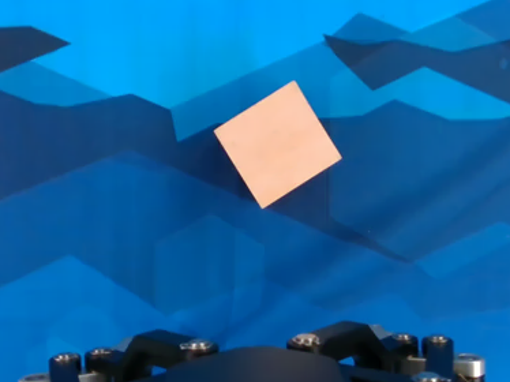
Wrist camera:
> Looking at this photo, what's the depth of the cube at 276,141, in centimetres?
~38.9cm.
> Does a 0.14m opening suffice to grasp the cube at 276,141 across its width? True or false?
True.
